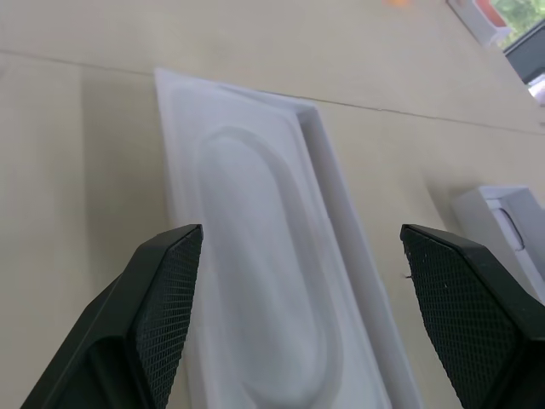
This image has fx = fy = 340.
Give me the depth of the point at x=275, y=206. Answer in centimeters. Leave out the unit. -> 16.8
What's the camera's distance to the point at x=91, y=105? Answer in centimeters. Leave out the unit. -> 14.5
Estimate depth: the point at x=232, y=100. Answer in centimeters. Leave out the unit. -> 18.5
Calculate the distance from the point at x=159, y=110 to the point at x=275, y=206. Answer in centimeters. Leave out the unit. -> 7.2
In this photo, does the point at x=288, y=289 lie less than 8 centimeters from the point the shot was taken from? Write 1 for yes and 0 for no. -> 0
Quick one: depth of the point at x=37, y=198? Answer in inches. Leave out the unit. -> 4.7
